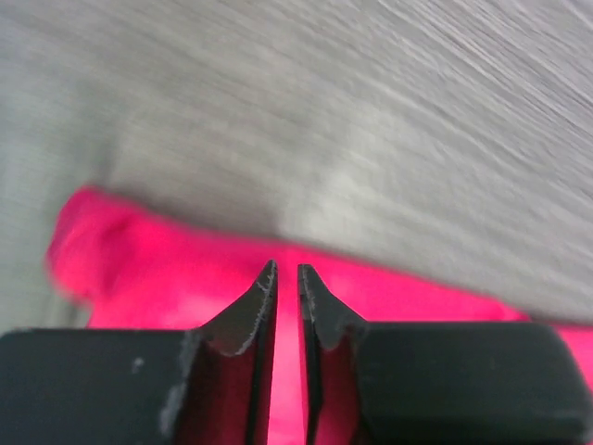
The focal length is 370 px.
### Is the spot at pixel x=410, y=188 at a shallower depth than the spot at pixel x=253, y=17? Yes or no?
No.

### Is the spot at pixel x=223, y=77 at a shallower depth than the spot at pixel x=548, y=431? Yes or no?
No.

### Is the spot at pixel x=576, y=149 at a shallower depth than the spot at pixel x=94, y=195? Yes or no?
No.

